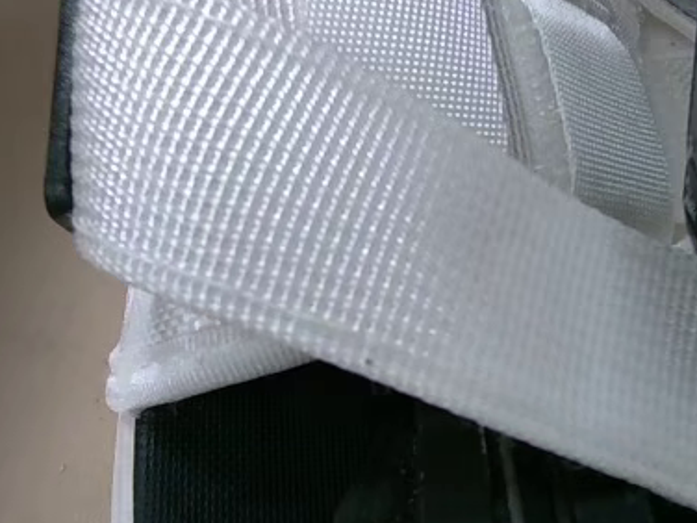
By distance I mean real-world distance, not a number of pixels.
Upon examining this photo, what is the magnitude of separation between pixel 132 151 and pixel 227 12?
1.4cm

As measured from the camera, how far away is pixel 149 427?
9.1 cm

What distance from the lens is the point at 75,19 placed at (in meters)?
0.066

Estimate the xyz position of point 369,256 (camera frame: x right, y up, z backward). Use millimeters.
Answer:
(2, 0, -58)

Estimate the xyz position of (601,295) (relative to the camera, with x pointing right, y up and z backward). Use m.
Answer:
(0.021, -0.003, -0.059)

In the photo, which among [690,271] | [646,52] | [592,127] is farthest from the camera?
[646,52]

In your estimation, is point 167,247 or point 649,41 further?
point 649,41

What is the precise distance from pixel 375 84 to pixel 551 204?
0.061ft

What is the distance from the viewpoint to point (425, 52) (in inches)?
3.12

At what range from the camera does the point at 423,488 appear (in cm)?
5.9

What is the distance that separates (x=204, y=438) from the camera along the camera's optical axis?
8.9cm

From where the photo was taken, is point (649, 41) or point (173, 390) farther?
point (649, 41)

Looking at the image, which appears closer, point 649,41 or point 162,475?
point 162,475

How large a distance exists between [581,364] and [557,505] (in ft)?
0.040

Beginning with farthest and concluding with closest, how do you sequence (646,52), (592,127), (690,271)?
(646,52)
(592,127)
(690,271)

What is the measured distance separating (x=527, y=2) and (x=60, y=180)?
5.9 centimetres

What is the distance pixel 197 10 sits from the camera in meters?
0.063

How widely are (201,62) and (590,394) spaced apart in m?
0.042

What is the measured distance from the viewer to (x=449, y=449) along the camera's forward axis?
0.204ft

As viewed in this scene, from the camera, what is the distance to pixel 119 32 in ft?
0.208

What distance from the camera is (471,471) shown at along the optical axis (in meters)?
0.060

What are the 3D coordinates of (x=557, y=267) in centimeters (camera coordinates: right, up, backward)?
(1.8, -0.1, -5.9)
